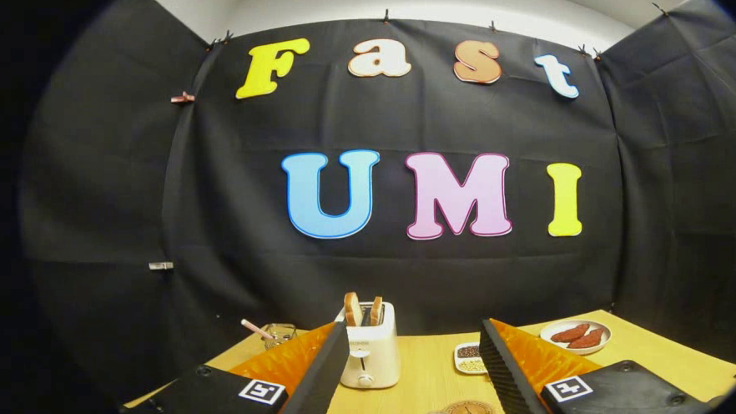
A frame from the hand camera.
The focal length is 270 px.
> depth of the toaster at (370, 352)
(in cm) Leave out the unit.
43.6
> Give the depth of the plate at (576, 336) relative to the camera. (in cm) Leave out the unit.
48.5
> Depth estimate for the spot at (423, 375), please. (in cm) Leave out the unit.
47.6
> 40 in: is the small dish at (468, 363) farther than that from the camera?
No.
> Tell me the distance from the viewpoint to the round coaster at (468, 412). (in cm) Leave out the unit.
31.5
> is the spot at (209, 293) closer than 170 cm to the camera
Yes.
